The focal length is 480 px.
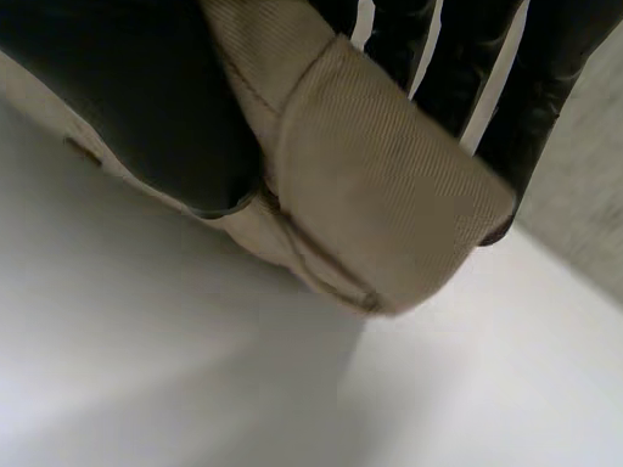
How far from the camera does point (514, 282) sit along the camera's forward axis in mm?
436

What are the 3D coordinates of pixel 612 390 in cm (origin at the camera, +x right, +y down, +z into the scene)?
(22.7, 11.9, 35.0)

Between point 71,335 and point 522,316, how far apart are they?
13.01 inches

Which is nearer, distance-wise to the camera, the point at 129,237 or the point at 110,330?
the point at 110,330

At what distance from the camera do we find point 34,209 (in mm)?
227

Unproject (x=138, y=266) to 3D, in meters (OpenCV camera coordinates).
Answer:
(-0.081, 0.016, 0.228)

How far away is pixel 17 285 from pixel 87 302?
0.026m

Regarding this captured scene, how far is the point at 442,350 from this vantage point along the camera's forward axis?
28.7 cm

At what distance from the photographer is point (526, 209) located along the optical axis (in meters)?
0.549

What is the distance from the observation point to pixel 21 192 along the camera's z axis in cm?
23.2

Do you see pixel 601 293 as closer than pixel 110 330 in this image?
No

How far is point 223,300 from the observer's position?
235 millimetres

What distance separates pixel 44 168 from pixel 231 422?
16.5 cm

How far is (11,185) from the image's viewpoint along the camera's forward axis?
0.233m

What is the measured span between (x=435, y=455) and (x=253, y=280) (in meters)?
0.123

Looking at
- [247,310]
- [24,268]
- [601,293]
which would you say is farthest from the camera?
[601,293]

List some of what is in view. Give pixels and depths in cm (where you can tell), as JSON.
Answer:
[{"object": "table", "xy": [191, 405], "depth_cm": 18.4}, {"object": "trousers", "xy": [374, 186]}]

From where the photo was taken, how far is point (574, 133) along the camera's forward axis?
50.6 centimetres
